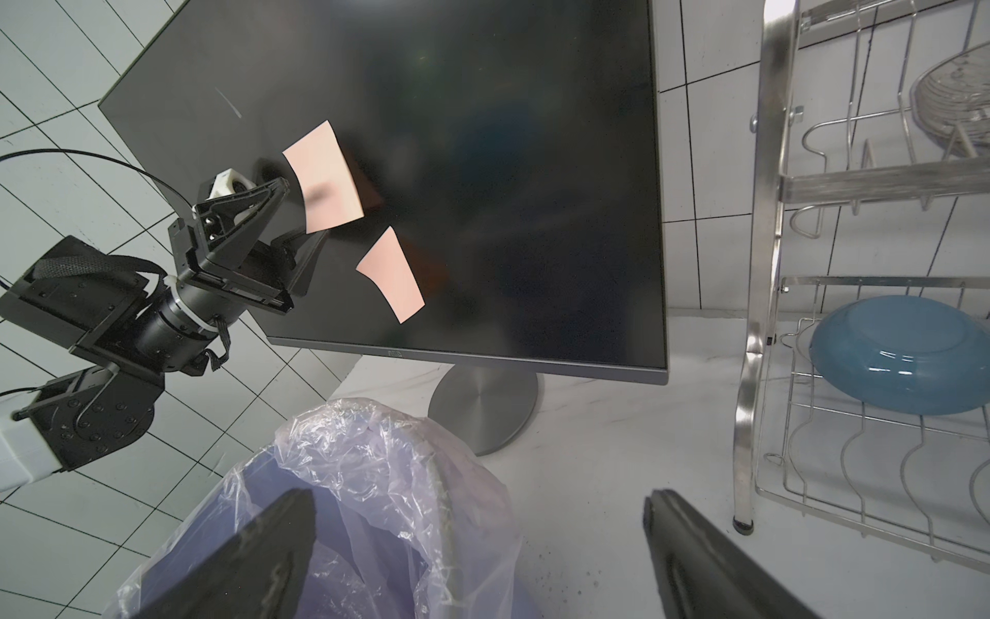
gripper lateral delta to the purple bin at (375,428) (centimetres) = 8 to the left
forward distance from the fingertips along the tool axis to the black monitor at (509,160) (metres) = 0.20
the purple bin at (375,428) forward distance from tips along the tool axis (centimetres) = 12
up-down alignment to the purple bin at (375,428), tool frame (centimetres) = 9 down
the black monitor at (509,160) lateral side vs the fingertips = right
